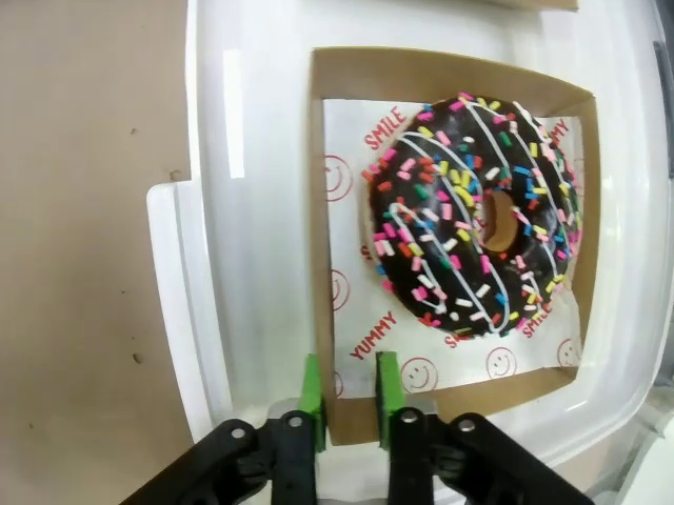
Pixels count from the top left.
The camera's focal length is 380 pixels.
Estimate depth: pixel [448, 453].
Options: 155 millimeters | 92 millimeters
92 millimeters
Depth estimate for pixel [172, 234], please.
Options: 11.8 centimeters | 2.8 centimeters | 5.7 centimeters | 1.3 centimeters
11.8 centimeters
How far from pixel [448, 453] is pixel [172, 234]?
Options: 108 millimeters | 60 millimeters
108 millimeters
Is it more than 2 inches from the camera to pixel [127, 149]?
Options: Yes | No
Yes
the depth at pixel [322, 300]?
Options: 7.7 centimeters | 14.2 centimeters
14.2 centimeters
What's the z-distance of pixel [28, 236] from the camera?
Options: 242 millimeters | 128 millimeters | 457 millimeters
128 millimeters
